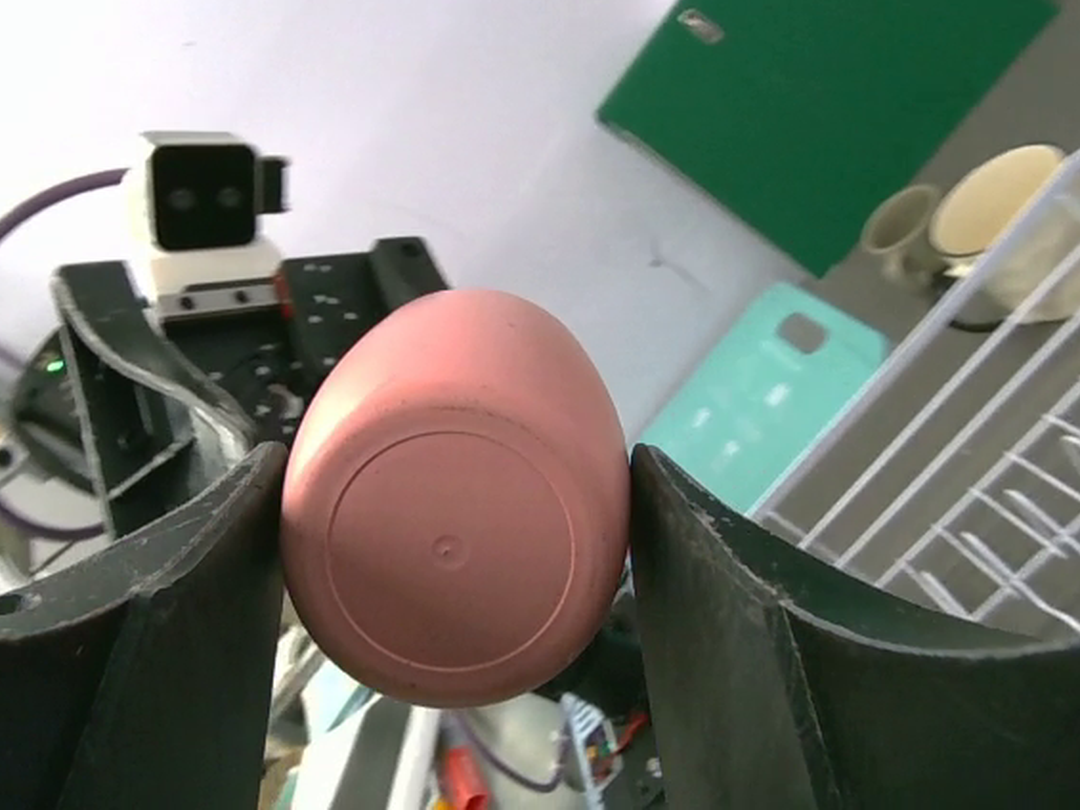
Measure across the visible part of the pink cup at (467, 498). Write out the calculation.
Actual size ≈ 5.2 cm
Opposite edges: (283, 498), (627, 498)
Size in pixels = 627 - 283 = 344 px
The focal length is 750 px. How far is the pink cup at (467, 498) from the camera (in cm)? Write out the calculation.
Distance = focal length * actual size / size in pixels = 750 * 5.2 / 344 = 11.3 cm
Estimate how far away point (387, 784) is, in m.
0.78
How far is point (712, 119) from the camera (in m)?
0.71
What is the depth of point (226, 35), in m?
0.75
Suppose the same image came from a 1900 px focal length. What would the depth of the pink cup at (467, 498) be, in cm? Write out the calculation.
Distance = focal length * actual size / size in pixels = 1900 * 5.2 / 344 = 28.7 cm
